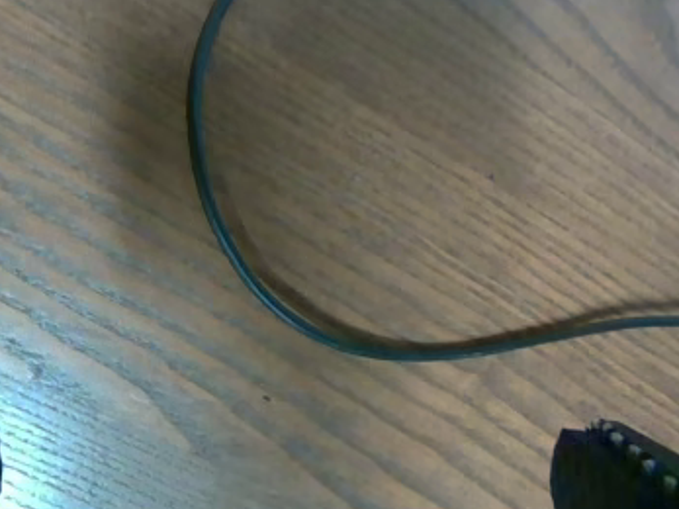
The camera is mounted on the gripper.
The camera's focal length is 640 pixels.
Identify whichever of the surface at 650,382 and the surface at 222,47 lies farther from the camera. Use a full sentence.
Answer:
Comparing the surface at 650,382 with the surface at 222,47, the object at greater depth is the surface at 650,382.
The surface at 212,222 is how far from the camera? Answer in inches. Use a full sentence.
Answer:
Along the camera's viewing axis, the surface at 212,222 is 8.8 in out.
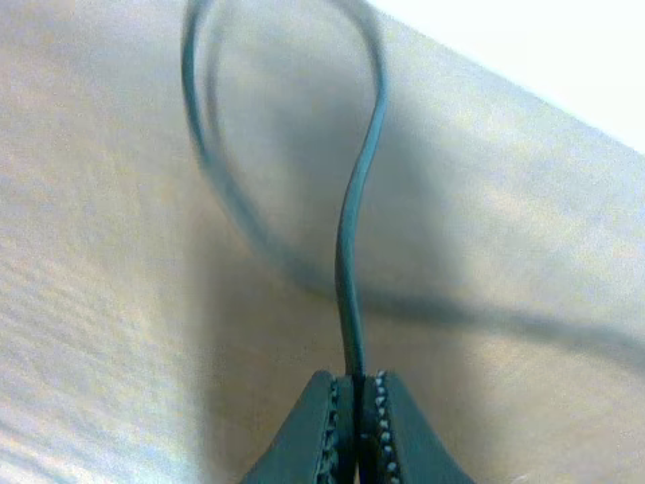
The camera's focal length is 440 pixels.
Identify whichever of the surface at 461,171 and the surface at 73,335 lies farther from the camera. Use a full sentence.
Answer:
Comparing the surface at 461,171 with the surface at 73,335, the object at greater depth is the surface at 461,171.
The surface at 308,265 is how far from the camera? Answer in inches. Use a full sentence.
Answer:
Along the camera's viewing axis, the surface at 308,265 is 7.3 in out.
